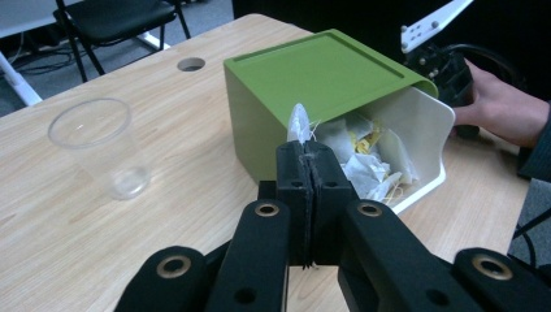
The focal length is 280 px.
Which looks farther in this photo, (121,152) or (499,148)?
(499,148)

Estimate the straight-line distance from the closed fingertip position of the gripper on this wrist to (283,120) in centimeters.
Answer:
9.8

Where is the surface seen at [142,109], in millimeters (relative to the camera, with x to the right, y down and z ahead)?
(-199, -69, 419)

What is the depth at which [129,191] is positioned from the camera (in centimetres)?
30.3

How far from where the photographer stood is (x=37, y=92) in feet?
4.809

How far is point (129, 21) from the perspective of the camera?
103.5cm

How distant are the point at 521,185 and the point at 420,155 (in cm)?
16.0

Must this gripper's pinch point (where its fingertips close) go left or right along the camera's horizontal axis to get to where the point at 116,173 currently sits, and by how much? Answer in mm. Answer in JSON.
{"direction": "left", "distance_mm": 166}

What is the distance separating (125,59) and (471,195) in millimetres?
1838

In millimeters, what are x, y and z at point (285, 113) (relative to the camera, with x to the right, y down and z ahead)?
(7, -32, 212)

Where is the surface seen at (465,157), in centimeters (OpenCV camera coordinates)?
(23.9, 0.2, 35.2)

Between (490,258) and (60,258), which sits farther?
(60,258)

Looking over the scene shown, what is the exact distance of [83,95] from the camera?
44.5 cm

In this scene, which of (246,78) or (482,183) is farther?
(482,183)

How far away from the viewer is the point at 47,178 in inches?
13.05

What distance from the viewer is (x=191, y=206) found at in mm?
304

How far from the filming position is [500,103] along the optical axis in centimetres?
30.7

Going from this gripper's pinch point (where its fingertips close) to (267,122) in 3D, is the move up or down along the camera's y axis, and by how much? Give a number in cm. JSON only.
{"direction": "up", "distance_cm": 3.4}

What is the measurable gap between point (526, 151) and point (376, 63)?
23.4 centimetres

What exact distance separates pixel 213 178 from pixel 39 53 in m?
2.023

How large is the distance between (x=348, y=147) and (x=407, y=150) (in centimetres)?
6.3

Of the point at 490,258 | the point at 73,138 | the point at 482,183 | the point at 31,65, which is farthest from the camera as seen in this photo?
the point at 31,65

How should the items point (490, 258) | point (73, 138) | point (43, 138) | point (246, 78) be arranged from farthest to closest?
point (43, 138), point (73, 138), point (246, 78), point (490, 258)

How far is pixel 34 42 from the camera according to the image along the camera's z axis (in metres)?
1.667

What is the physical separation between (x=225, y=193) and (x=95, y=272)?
0.140 m

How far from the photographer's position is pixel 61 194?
0.316 meters

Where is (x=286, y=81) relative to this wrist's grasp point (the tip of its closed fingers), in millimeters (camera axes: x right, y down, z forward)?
(0, -73, 132)
